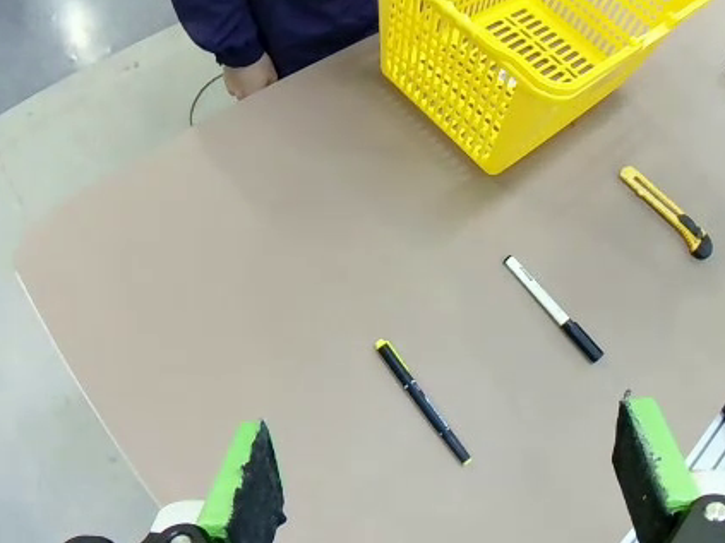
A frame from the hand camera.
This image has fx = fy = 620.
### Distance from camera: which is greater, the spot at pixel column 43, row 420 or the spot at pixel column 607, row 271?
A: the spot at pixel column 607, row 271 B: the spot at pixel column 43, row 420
B

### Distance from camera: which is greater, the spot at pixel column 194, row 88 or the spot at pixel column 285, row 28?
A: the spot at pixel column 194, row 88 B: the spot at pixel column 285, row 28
A

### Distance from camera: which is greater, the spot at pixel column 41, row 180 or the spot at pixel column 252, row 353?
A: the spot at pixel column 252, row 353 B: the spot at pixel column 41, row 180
B

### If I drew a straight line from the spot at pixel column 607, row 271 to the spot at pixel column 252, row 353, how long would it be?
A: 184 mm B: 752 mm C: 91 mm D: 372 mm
D

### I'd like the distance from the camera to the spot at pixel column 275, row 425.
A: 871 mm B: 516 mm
B

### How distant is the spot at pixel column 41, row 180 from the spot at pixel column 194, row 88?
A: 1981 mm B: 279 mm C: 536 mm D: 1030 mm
C

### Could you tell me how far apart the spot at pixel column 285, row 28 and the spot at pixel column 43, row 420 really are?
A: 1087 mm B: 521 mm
A

